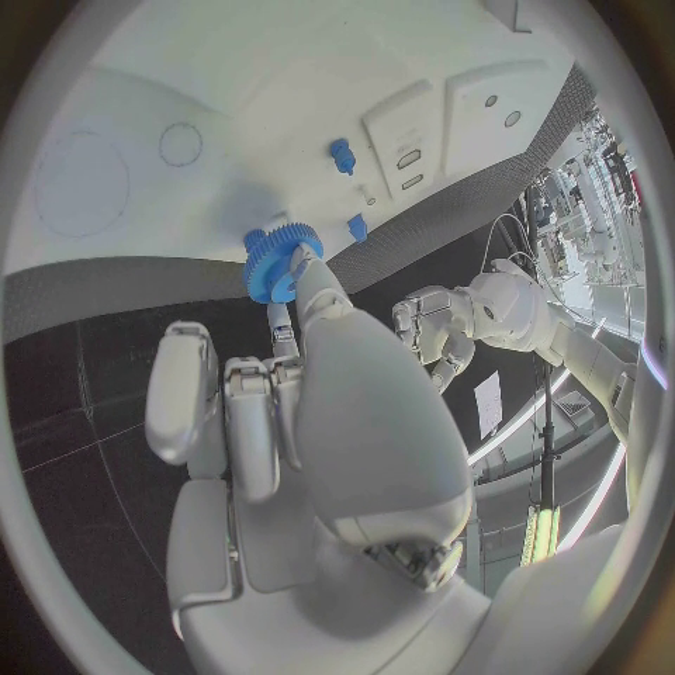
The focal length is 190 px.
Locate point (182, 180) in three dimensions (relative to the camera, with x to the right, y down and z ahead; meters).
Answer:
(-0.086, -0.073, 0.075)

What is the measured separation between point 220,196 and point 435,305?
242mm

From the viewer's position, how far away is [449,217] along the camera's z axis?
0.310 metres

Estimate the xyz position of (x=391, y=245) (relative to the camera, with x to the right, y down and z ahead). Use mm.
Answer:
(124, -151, 360)

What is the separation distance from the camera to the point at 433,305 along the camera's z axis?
21.9 centimetres

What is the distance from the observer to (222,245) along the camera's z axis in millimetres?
150

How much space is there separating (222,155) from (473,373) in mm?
1280

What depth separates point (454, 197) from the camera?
236 mm

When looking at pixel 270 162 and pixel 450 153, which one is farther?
pixel 450 153

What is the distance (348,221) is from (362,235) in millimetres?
23

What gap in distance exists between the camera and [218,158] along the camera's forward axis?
7.8cm

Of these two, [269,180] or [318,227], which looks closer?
[269,180]

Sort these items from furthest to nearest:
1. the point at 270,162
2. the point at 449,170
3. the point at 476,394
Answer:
the point at 476,394, the point at 449,170, the point at 270,162

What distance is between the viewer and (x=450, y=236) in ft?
1.468

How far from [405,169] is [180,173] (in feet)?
0.579

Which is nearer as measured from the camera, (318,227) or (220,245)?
(220,245)

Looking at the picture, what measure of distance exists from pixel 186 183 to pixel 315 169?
90mm

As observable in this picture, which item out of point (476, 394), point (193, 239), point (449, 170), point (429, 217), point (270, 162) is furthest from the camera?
point (476, 394)

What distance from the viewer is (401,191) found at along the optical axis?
17.5 cm

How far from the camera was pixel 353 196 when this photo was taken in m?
0.171

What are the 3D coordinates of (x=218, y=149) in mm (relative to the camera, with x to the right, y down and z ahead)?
(-62, -83, 74)

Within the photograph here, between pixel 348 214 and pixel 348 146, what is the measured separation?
0.095 meters

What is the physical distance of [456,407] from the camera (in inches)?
36.99
